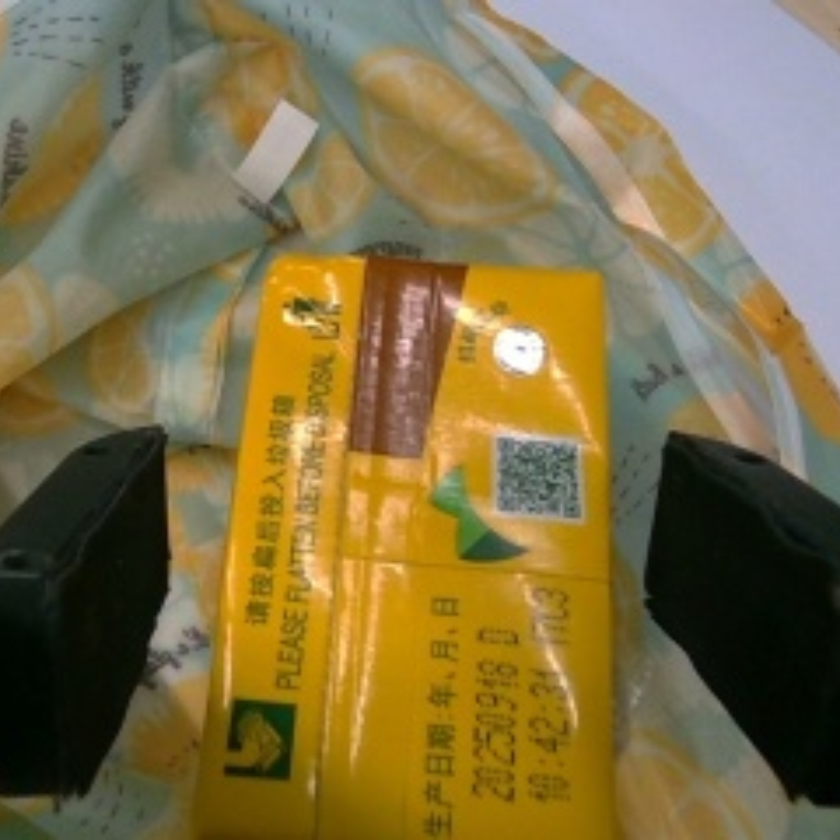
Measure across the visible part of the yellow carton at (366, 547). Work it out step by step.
Real span ≈ 3.9 cm
Endpoints: (229, 547), (607, 547)
Span in the image = 607 - 229 = 378 px
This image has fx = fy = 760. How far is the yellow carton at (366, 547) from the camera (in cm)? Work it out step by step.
Depth = focal length · real span / span in the image = 760 · 3.9 / 378 = 7.8 cm
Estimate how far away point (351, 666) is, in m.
0.07
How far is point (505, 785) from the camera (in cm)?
7.0
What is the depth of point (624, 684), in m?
0.16
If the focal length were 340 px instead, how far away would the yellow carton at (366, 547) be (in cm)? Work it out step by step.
Depth = focal length · real span / span in the image = 340 · 3.9 / 378 = 3.5 cm
